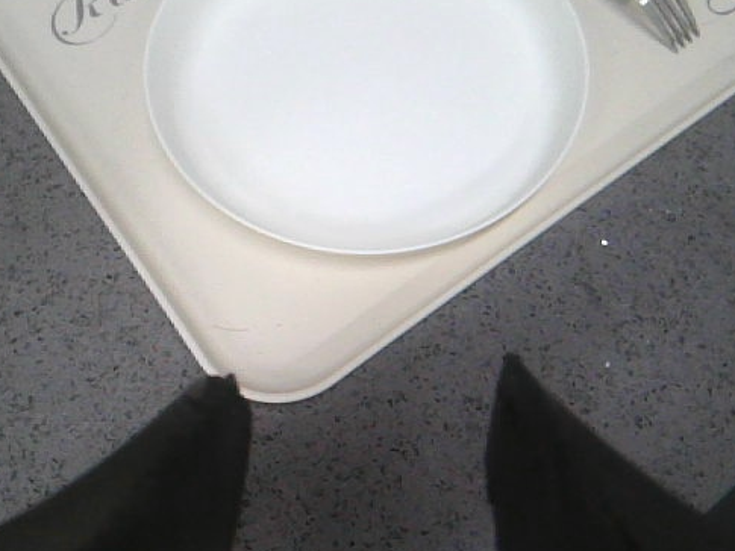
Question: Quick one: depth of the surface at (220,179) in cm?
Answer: 30.4

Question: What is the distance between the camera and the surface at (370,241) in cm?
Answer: 29.2

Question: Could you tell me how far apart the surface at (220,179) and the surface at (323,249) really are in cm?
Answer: 5.7

